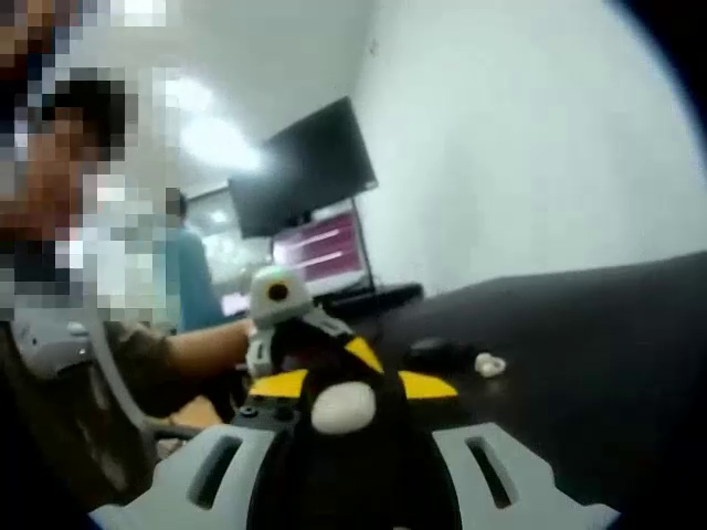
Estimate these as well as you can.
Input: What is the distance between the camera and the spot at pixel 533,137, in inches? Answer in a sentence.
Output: That's 17.4 in.
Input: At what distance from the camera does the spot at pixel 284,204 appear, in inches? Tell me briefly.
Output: Looks like 32.9 in.
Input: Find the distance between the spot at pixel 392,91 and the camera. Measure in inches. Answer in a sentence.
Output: It's about 41.6 in away.
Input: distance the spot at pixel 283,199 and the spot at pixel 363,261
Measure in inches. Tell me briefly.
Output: roughly 15.4 in
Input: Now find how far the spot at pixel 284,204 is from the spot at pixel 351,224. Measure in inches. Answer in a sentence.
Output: The distance is about 10.8 in.
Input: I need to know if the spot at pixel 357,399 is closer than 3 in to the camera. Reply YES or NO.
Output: NO
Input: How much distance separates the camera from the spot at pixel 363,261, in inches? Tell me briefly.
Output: Maybe 29.8 in.
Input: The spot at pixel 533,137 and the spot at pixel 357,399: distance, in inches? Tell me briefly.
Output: Straight line: 29.3 in.
